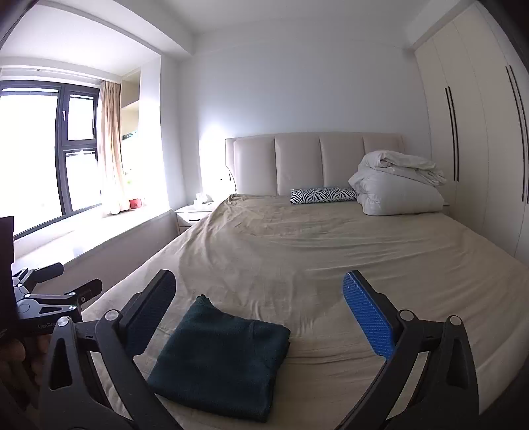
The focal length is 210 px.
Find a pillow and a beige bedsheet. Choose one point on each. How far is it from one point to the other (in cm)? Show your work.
Pillow: pixel (329, 194), depth ≈ 169.5 cm
Beige bedsheet: pixel (267, 259), depth ≈ 85.4 cm
Gap across the image ≈ 66.3 cm
Depth gap = 169.5 - 85.4 = 84.1 cm
Total distance = sqrt(gap across the image^2 + depth gap^2) = sqrt(66.3^2 + 84.1^2) = 107.1 cm
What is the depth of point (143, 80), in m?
1.787
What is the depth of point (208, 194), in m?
2.416
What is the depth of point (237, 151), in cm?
208.0
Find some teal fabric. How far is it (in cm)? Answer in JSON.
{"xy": [219, 363], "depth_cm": 34.5}
